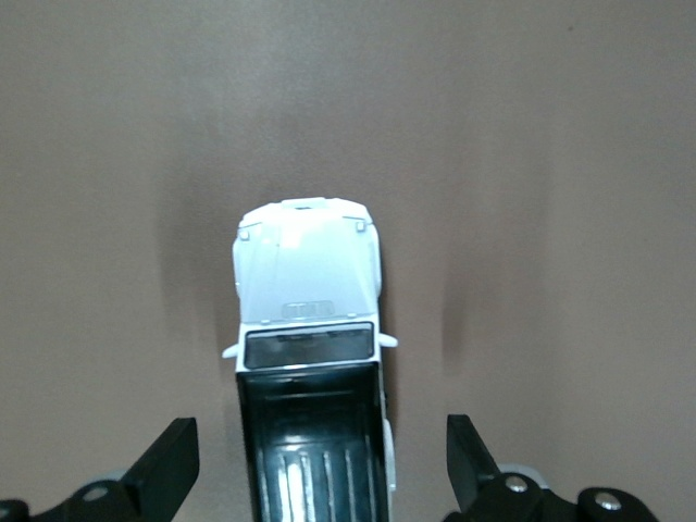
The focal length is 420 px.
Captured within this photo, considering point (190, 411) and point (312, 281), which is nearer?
point (312, 281)

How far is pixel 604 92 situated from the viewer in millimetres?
166

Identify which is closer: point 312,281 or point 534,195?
point 312,281

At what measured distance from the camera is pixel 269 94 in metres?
0.16

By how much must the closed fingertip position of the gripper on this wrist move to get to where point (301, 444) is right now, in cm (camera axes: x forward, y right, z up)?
(-3.5, -0.5, 0.7)

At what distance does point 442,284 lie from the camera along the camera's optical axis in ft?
0.57

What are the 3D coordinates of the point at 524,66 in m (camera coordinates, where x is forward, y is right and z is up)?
(0.164, 0.068, 0.078)

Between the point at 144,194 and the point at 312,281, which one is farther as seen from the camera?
the point at 144,194

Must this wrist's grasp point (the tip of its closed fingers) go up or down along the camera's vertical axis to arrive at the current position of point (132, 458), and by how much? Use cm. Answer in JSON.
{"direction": "down", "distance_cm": 2.0}

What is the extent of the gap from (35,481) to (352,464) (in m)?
0.15

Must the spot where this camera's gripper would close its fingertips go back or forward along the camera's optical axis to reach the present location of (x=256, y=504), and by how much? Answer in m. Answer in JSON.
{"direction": "back", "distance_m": 0.033}

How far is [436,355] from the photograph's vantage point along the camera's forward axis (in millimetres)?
176

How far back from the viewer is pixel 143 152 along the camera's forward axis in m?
0.16

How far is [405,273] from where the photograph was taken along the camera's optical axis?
0.565 feet

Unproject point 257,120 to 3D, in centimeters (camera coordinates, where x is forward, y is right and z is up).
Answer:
(16.4, -3.7, 5.7)

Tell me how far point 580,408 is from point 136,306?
0.19 meters

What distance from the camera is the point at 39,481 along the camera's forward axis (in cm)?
17.8

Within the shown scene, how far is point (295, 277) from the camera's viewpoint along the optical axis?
0.14 m

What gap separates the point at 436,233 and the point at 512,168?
40 millimetres

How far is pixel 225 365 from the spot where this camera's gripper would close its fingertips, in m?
0.05

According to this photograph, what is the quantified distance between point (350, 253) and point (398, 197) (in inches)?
1.53

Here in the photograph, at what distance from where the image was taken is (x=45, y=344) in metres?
0.17

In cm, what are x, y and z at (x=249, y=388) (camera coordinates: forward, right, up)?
(12.7, -3.1, -3.7)

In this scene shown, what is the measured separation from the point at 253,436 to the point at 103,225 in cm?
10.4

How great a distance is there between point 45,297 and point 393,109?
0.16 metres
